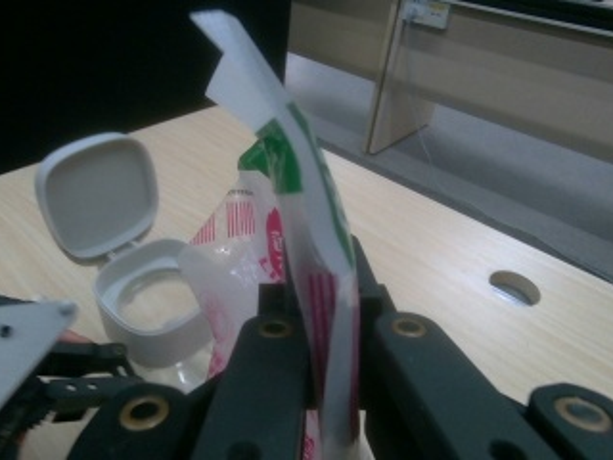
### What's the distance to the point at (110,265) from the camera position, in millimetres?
261 mm

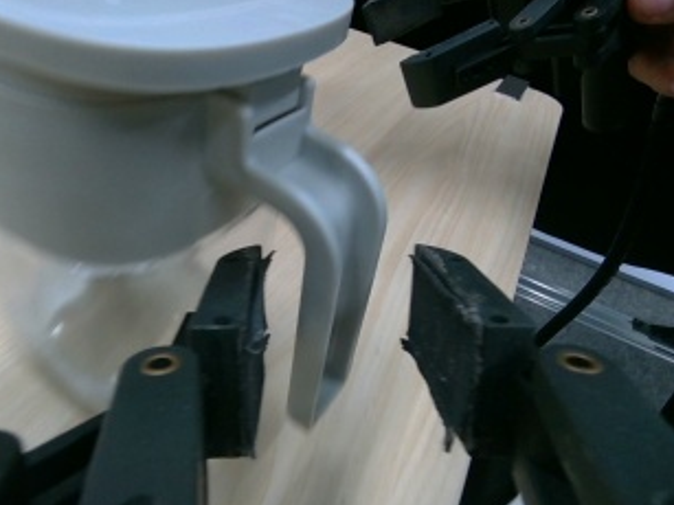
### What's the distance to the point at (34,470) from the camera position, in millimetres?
57 mm

